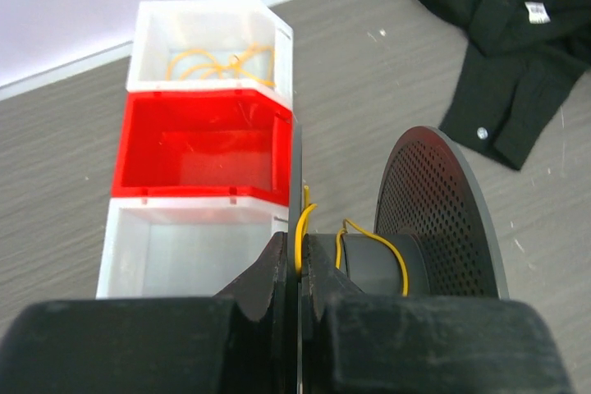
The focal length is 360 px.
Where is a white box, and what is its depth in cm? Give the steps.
Pixel: (218, 26)
Edges: (134, 39), (291, 56)
Apparent size = sqrt((291 - 134)^2 + (56 - 39)^2) = 158 px
True size ≈ 18.6 cm
Depth = focal length * true size / apparent size = 360 * 18.6 / 158 = 42.4 cm
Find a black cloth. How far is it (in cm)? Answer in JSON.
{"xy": [528, 59], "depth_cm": 47.0}
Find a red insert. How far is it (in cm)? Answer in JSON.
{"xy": [203, 148], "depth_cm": 45.0}
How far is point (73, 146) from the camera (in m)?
0.455
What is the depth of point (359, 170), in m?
0.439
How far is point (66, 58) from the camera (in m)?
0.490
